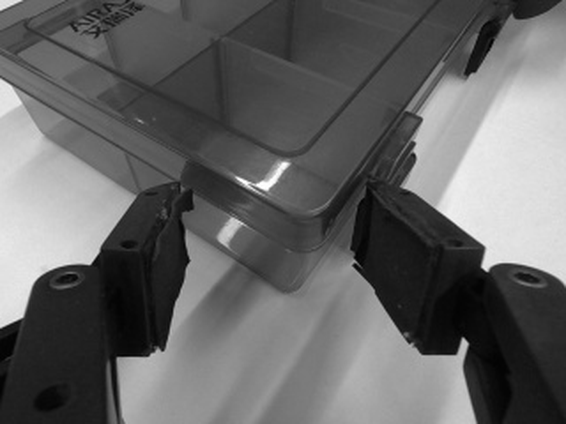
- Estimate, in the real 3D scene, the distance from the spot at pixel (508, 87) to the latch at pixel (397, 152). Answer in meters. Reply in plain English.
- I'd say 0.125 m.
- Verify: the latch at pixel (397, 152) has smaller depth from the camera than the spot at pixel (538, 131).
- yes
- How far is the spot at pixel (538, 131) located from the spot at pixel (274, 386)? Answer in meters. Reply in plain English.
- About 0.154 m apart.
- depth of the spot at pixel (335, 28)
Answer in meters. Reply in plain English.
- It's roughly 0.156 m from the lens.
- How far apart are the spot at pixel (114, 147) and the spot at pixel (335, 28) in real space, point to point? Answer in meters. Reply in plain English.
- They're about 0.099 m apart.
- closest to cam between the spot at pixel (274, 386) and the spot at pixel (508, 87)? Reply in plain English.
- It's the spot at pixel (274, 386).
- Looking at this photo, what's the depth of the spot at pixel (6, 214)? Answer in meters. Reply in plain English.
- It's about 0.132 m away.
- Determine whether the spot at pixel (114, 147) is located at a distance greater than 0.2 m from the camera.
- no
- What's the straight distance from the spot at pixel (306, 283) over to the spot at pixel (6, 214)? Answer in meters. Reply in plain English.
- My estimate is 0.111 m.
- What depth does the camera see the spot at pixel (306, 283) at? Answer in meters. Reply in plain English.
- Its depth is about 0.124 m.
